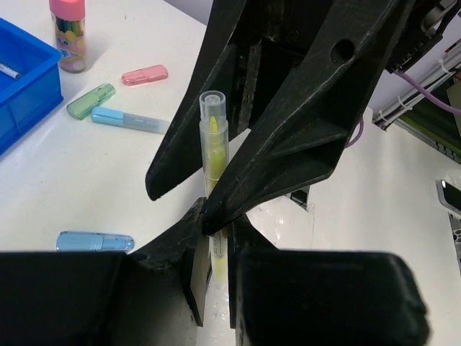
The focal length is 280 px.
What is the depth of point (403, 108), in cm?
69.3
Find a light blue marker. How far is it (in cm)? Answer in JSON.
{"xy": [130, 120], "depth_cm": 43.5}
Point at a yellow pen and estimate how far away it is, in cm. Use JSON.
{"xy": [214, 144], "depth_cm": 10.5}
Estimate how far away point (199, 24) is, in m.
0.644
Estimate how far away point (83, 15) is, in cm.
38.7
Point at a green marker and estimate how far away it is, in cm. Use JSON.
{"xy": [91, 101], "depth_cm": 42.5}
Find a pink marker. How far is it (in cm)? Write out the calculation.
Location: (145, 74)
Edges: (121, 80), (167, 70)
Apparent size = √((167 - 121)² + (80 - 70)²) = 47 px
Actual size ≈ 8.6 cm
Depth = focal length × actual size / apparent size = 280 × 8.6 / 47 = 51.2 cm
